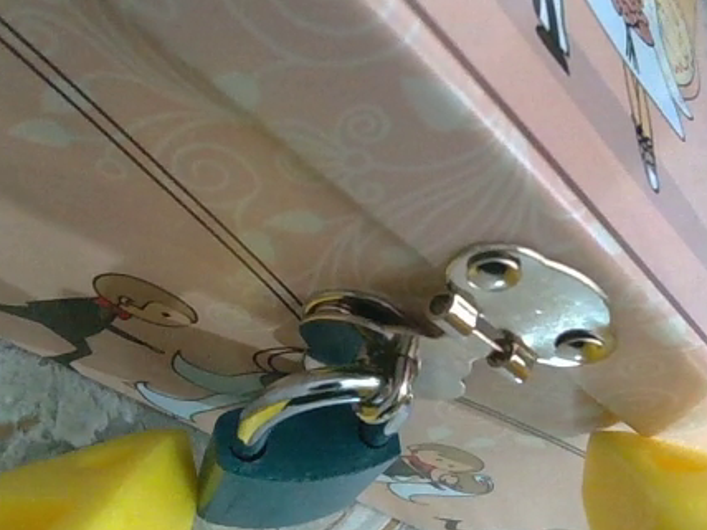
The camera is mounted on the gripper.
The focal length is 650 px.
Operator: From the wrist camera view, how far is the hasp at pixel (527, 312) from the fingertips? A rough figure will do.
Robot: approximately 38 mm
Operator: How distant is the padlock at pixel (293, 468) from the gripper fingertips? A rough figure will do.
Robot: approximately 17 mm
